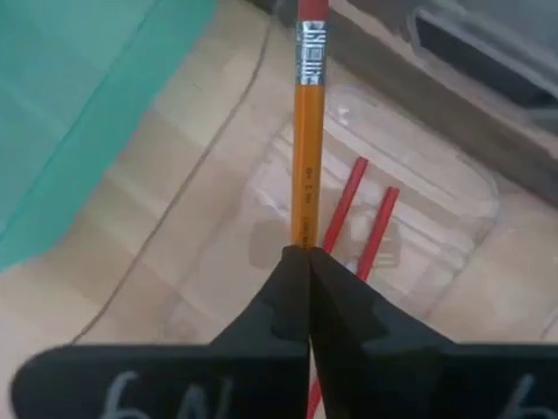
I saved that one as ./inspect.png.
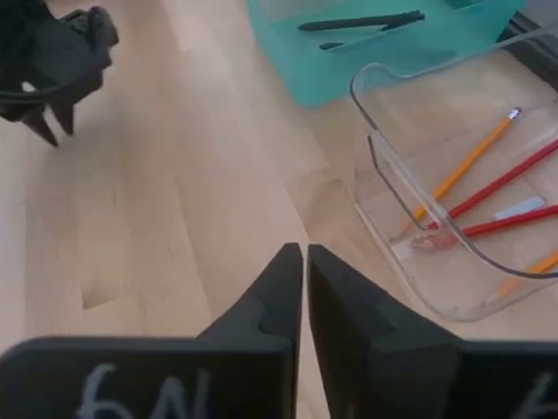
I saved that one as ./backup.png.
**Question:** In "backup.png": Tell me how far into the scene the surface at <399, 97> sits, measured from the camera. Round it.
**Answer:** 0.38 metres

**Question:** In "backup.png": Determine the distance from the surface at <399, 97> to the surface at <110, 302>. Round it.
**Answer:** 0.32 metres

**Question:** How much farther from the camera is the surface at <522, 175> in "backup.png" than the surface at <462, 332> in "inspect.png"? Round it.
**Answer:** 0.09 metres

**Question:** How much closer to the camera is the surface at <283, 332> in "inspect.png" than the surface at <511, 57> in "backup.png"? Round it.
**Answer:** 0.34 metres

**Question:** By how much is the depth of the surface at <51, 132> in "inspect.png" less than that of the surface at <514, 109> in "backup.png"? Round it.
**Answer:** 0.10 metres

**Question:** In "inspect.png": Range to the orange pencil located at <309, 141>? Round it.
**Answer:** 0.10 metres

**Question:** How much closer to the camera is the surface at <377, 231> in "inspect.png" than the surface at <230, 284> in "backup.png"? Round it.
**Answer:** 0.05 metres

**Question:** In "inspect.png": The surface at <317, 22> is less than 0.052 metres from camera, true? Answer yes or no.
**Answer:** no

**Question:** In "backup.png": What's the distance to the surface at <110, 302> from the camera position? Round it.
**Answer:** 0.28 metres

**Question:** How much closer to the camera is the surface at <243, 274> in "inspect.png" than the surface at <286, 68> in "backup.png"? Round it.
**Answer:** 0.12 metres

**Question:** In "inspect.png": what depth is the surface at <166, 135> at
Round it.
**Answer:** 0.25 metres

